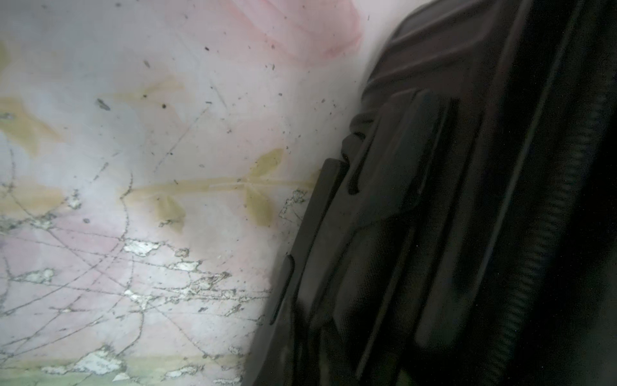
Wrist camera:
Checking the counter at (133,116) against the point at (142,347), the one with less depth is the counter at (133,116).
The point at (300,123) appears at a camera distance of 14.2 cm.
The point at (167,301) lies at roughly 12.5 cm from the camera.
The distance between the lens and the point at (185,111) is 11.1 cm.
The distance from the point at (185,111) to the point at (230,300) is 11.2 cm.
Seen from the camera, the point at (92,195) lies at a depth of 10.0 cm.
